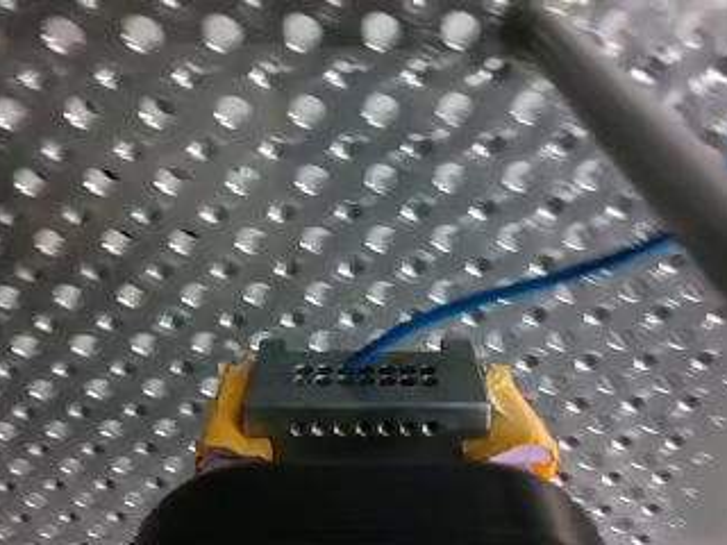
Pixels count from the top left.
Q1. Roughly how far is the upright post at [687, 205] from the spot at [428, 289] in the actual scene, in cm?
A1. 12.9 centimeters

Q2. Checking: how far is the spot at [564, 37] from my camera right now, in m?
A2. 0.153 meters

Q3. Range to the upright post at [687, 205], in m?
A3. 0.092 meters

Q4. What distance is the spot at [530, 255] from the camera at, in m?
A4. 0.212 meters

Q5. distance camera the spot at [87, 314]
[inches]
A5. 8.7 inches

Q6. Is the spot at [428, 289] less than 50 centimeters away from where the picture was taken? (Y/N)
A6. Y

